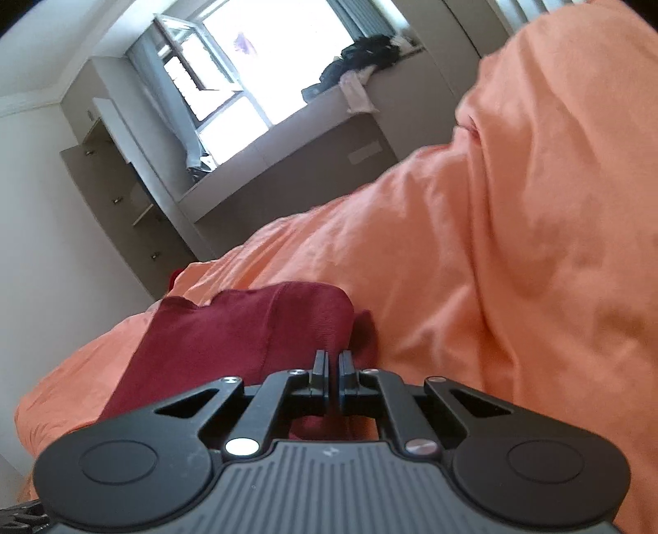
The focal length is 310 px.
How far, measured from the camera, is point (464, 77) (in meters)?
1.294

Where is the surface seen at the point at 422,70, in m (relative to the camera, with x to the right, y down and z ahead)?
(0.480, -1.178, 1.309)

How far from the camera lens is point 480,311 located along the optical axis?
0.195 metres

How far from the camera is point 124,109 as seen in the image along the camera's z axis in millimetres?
1568

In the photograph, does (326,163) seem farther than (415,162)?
Yes

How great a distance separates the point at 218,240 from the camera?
210.4 centimetres

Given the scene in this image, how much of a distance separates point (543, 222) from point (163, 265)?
8.290 ft

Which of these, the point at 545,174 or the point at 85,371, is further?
the point at 85,371

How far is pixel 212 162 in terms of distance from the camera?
2139mm

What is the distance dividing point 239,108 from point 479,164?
2.488 m

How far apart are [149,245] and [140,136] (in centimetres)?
86.5

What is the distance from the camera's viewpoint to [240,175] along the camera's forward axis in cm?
174.1

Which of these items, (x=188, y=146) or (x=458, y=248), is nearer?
(x=458, y=248)

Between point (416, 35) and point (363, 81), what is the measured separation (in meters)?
0.447

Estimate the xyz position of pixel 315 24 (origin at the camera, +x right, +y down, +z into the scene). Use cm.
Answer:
(-15.1, -216.1, 181.8)

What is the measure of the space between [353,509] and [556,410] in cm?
13.6

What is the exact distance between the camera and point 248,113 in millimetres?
2154

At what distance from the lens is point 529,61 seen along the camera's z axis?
296 mm

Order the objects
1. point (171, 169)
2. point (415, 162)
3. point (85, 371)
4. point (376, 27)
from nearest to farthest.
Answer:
point (415, 162)
point (85, 371)
point (376, 27)
point (171, 169)

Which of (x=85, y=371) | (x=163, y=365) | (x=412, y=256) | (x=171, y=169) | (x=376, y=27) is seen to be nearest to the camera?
(x=163, y=365)

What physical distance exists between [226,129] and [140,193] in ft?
2.921

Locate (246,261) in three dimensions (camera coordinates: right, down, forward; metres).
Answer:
(-0.173, -0.052, 0.592)

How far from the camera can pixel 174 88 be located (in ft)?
5.978
